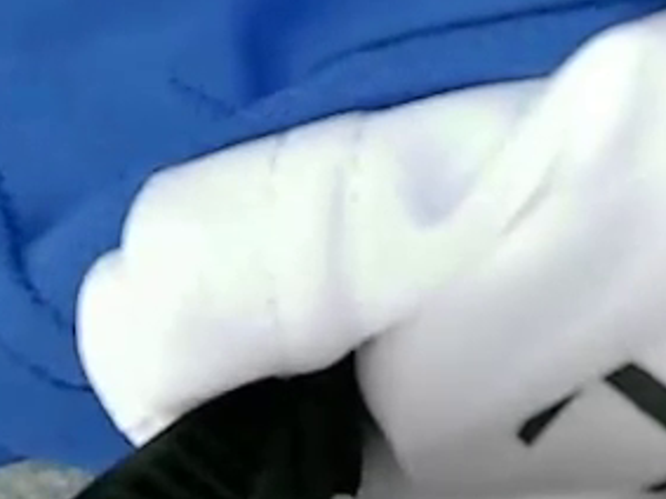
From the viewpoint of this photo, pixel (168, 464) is 10.5 centimetres away.
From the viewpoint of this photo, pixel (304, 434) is 11.3 centimetres away.
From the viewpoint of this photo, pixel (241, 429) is 10.9 centimetres away.
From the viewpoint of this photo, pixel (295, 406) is 11.3 centimetres away.
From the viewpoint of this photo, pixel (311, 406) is 11.2 centimetres away.
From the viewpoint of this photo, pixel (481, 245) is 8.8 centimetres away.
